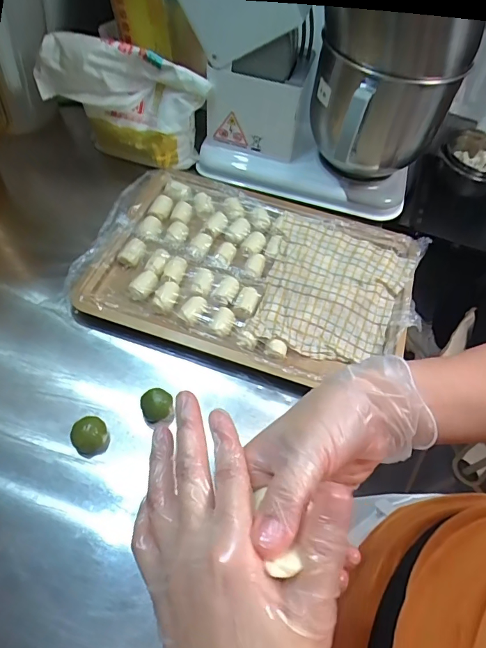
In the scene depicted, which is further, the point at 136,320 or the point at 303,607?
the point at 136,320

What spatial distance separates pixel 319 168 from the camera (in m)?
0.776

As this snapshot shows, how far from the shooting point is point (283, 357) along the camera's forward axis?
0.578 meters

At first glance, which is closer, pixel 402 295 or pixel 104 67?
pixel 402 295

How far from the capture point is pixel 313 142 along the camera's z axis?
80.5 cm

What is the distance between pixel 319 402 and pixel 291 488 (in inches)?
2.06

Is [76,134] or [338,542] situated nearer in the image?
[338,542]

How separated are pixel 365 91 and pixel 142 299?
0.430 meters

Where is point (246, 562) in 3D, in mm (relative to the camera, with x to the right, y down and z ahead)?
(1, 101, 176)

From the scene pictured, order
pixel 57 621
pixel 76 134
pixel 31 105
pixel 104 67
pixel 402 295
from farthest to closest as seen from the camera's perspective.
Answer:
pixel 76 134
pixel 31 105
pixel 104 67
pixel 402 295
pixel 57 621

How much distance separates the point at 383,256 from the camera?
0.695 metres

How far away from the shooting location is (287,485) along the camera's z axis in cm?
19.3

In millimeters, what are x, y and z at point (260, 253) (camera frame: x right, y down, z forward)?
(28, -116, 683)

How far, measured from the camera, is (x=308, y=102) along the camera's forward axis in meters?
0.720

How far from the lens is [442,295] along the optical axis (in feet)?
4.859

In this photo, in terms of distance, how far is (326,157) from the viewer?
0.753 meters

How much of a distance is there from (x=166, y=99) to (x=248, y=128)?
22.3 cm

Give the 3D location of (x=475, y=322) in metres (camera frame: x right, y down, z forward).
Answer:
(0.668, -0.003, 1.199)

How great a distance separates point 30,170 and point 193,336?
71.2cm

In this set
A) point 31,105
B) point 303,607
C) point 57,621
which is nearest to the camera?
point 303,607

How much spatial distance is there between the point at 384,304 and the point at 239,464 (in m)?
0.500

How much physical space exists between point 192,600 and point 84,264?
0.568 metres

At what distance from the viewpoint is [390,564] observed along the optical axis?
323mm
